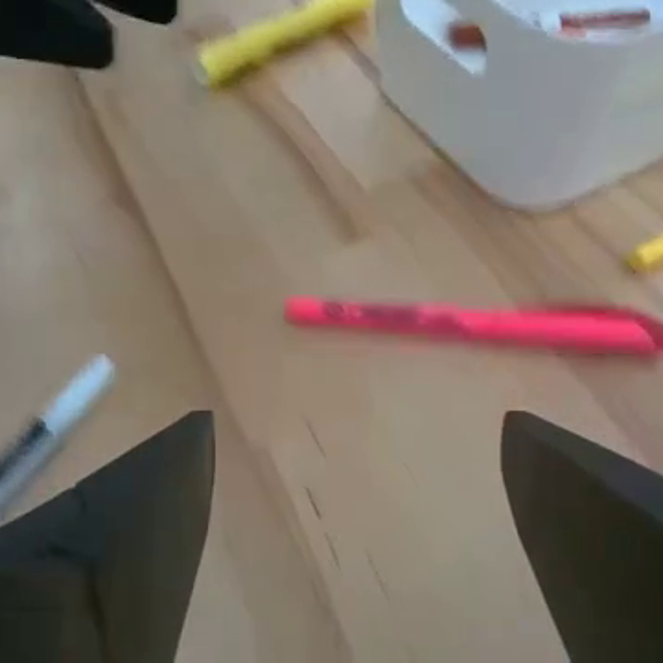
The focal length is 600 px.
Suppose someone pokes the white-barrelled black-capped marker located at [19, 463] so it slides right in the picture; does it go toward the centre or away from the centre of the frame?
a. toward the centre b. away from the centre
a
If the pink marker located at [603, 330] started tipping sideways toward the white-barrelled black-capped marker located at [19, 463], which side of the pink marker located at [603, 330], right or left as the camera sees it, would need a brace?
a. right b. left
b
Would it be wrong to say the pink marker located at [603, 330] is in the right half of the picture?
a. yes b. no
b
